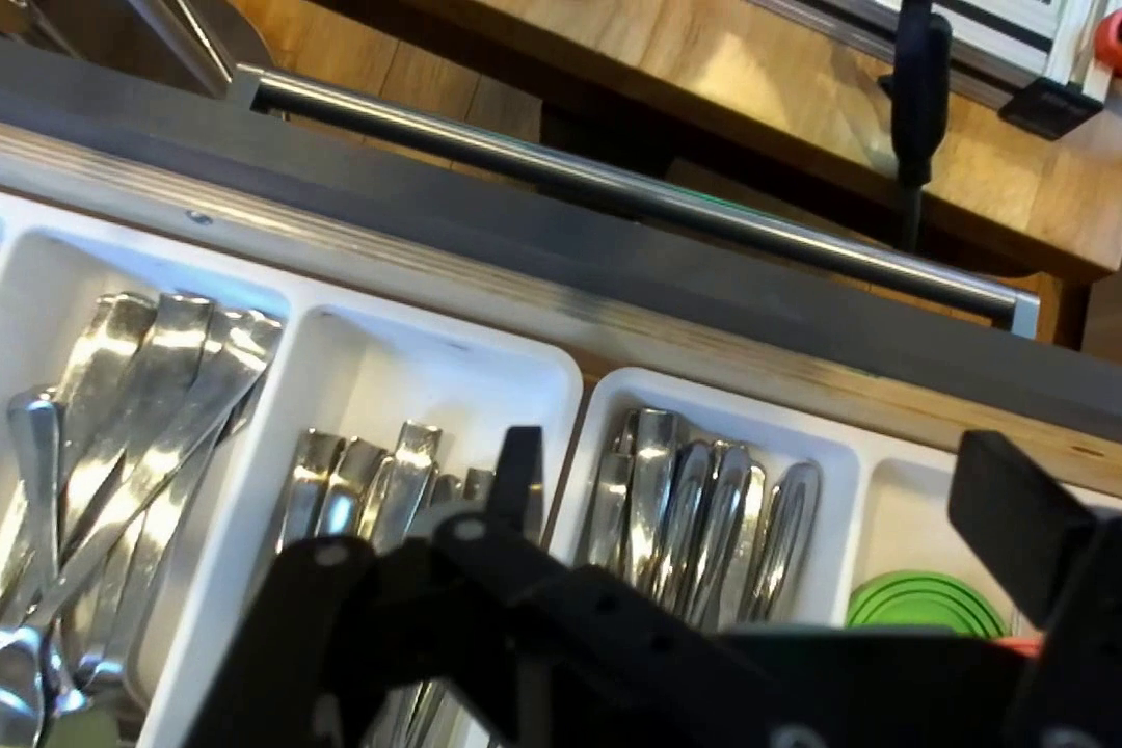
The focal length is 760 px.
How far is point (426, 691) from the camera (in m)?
0.32
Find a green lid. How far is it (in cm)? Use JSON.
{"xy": [926, 603], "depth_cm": 35.9}
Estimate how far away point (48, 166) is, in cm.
28.1
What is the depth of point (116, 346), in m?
0.34
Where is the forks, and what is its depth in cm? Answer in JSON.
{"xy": [666, 499], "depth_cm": 34.3}
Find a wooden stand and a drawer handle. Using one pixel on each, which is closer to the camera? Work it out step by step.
Wooden stand: at (1024, 177), depth ≈ 43.0 cm
Drawer handle: at (640, 192), depth ≈ 30.0 cm
Comparison: 30.0 < 43.0
Answer: drawer handle
